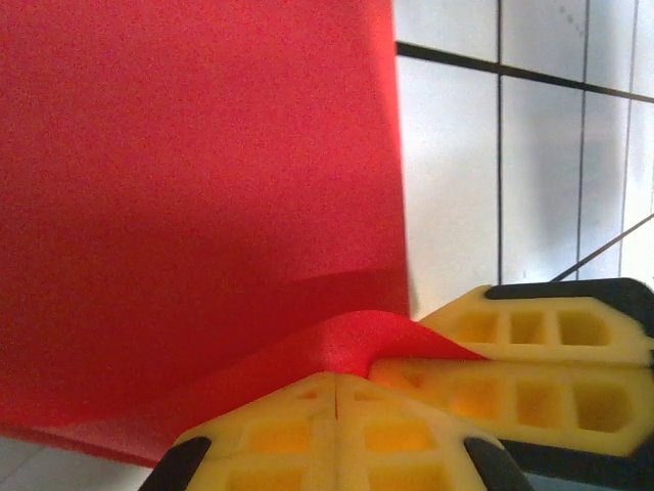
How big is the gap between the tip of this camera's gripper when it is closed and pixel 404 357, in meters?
0.025

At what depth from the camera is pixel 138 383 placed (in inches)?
2.90

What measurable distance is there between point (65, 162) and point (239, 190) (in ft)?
0.101

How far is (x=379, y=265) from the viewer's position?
0.375ft

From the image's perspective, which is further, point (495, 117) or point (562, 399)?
point (495, 117)

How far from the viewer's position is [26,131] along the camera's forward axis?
59 millimetres

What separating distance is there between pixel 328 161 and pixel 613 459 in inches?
3.25

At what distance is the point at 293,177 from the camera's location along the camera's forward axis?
92mm

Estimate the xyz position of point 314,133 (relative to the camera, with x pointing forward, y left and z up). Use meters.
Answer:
(0.095, 0.003, 0.027)

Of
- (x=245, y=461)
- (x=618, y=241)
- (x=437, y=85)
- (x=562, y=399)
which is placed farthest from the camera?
(x=618, y=241)

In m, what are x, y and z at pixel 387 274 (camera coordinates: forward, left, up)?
(0.117, -0.018, -0.008)

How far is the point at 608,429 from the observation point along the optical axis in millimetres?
81

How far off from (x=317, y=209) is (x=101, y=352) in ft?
0.177

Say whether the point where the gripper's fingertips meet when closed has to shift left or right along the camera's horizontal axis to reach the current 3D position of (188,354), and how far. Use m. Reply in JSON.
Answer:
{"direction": "left", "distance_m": 0.028}

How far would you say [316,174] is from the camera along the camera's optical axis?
9.6 centimetres

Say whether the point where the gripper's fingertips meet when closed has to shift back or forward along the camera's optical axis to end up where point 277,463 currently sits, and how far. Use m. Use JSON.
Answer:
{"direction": "back", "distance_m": 0.035}

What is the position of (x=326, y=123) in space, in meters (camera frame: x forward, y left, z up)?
(0.097, 0.000, 0.030)

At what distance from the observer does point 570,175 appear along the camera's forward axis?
214 millimetres

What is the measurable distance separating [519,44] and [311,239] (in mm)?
131

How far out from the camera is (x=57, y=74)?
61 mm

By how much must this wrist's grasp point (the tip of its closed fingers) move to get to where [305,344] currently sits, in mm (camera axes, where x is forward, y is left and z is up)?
(4, 6, 11)

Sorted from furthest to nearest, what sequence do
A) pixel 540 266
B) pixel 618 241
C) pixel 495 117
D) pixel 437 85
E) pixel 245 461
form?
pixel 618 241, pixel 540 266, pixel 495 117, pixel 437 85, pixel 245 461

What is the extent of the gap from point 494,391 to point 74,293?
0.085m

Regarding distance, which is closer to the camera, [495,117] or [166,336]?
[166,336]

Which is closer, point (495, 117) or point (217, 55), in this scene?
point (217, 55)

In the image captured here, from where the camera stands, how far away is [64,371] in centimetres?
6.6

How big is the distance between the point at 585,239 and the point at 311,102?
22.0 centimetres
